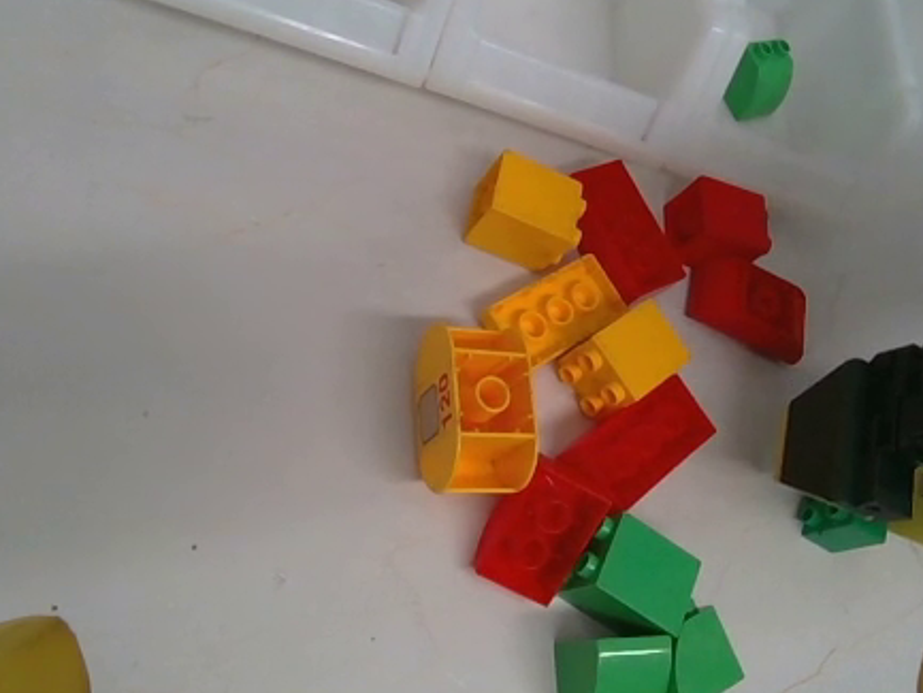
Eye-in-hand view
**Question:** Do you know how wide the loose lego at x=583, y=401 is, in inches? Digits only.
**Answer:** 1.2

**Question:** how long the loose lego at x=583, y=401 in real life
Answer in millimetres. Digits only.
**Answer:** 50

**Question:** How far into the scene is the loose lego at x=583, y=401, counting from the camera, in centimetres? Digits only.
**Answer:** 35.2

